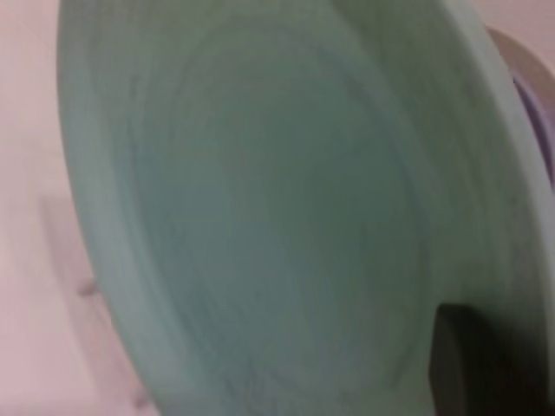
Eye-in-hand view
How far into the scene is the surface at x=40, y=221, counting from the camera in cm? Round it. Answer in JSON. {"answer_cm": 36}
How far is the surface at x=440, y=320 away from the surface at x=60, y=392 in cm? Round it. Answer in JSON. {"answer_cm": 29}
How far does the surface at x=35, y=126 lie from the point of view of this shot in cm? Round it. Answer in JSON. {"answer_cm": 37}
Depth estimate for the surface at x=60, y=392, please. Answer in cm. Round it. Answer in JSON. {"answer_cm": 33}
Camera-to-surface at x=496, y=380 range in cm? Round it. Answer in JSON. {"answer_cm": 9}
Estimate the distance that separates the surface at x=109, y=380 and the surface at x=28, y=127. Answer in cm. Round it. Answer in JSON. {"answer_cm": 18}
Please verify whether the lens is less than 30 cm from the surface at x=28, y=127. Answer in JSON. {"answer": false}
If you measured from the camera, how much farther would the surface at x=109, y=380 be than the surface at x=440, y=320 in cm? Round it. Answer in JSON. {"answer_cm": 23}
